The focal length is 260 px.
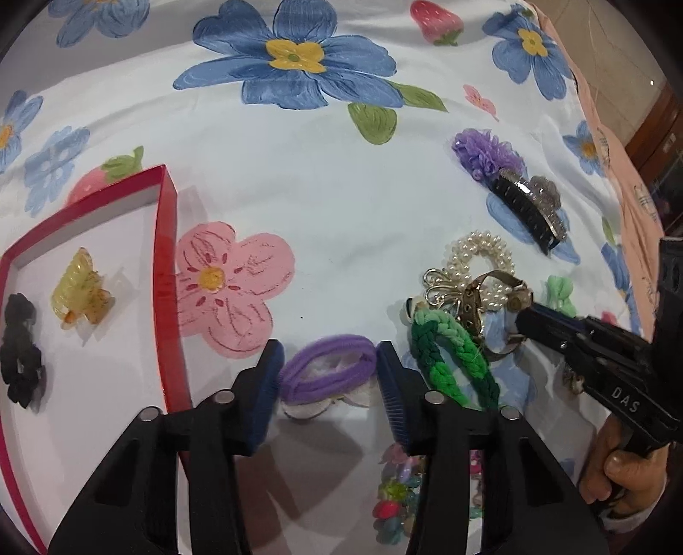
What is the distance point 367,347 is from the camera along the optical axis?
0.115m

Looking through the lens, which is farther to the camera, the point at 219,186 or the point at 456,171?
the point at 456,171

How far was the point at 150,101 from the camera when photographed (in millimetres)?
171

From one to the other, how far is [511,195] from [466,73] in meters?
0.319

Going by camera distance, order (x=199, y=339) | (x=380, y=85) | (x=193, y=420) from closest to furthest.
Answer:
1. (x=193, y=420)
2. (x=199, y=339)
3. (x=380, y=85)

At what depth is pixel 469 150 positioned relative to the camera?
0.698 ft

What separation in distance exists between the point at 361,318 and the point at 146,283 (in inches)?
4.92

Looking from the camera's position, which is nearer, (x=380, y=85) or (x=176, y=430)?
(x=176, y=430)

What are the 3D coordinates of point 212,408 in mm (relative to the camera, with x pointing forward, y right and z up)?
(69, -36, -40)

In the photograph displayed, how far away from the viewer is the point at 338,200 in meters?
0.165

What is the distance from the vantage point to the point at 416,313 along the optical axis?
134 mm

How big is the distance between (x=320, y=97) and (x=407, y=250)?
17.9 cm

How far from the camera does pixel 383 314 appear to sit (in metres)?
0.140

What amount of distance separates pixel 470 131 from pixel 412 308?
8.43 inches

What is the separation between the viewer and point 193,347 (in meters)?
0.118

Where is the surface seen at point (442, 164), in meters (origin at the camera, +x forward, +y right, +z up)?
(0.209, 0.104, 0.107)

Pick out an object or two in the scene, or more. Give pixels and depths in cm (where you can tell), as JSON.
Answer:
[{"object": "purple hair tie", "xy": [327, 373]}, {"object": "black scrunchie", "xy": [19, 350]}, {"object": "red tray", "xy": [167, 273], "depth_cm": 12.0}]

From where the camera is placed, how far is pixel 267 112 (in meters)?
0.188
